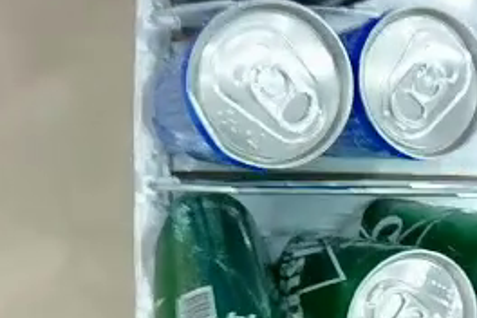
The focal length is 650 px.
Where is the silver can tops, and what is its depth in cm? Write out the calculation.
Location: (268, 98)
Endpoints: (187, 83), (353, 83)
Size in the image = 353 − 187 = 166 px
True size ≈ 5.1 cm
Distance = focal length × true size ÷ size in the image = 650 × 5.1 ÷ 166 = 20.0 cm
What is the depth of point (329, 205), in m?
0.348
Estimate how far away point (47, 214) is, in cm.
32.0
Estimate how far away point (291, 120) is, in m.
0.196
